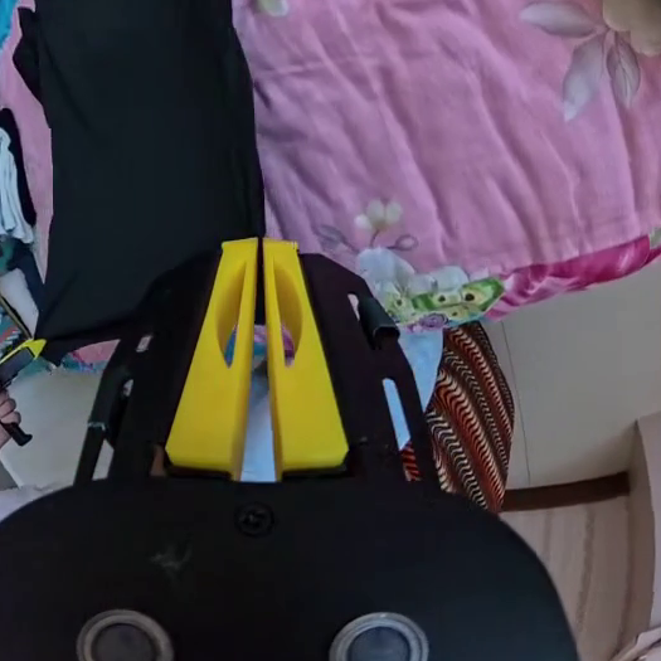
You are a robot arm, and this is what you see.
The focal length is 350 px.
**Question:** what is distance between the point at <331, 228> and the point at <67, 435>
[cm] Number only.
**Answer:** 175.4

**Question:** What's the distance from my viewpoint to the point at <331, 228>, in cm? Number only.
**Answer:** 32.9

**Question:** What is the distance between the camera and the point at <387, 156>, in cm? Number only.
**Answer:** 27.3

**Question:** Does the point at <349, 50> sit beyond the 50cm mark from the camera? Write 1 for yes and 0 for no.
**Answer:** 0

